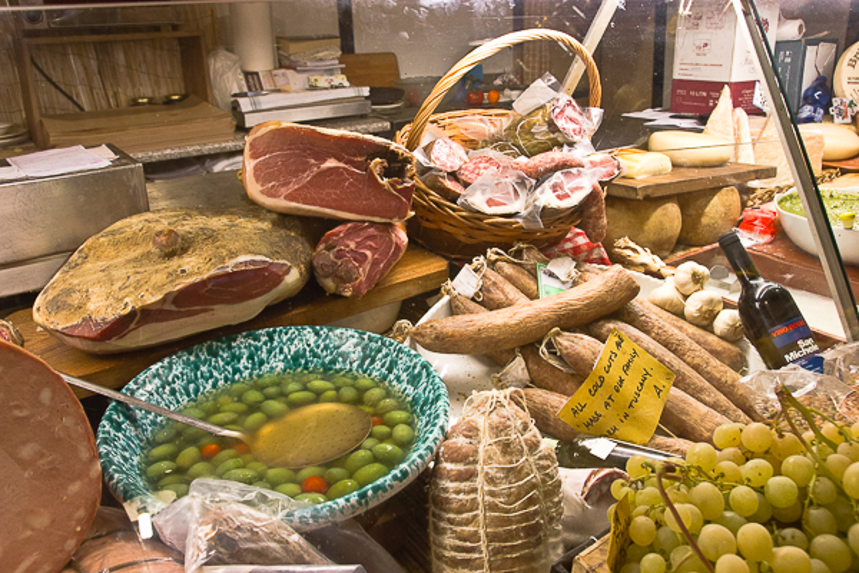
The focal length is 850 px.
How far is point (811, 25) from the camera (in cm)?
111.3
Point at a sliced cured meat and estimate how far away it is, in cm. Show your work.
Pixel: (173, 277)
Endpoints: (33, 311), (308, 242)
Size in pixels = sqrt((308 - 33)**2 + (311 - 242)**2) = 284 px
True size ~ 32.8 cm
Depth = focal length * true size / size in pixels = 850 * 32.8 / 284 = 98.2 cm
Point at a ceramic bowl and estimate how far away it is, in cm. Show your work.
Pixel: (277, 358)
Endpoints: (105, 413), (445, 393)
Size in pixels = sqrt((445 - 105)**2 + (413 - 393)**2) = 341 px
True size ~ 38.0 cm
Depth = focal length * true size / size in pixels = 850 * 38.0 / 341 = 94.7 cm
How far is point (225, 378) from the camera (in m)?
0.969
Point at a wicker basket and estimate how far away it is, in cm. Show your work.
Pixel: (470, 224)
Endpoints: (450, 255), (521, 32)
Size in pixels = sqrt((521 - 450)**2 + (255 - 32)**2) = 234 px
True size ~ 35.3 cm
Depth = focal length * true size / size in pixels = 850 * 35.3 / 234 = 128.2 cm
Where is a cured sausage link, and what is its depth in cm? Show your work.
Pixel: (529, 317)
Endpoints: (423, 345), (637, 285)
Size in pixels = sqrt((637 - 423)**2 + (345 - 285)**2) = 222 px
True size ~ 28.5 cm
Depth = focal length * true size / size in pixels = 850 * 28.5 / 222 = 109.1 cm
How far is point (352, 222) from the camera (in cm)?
115.3
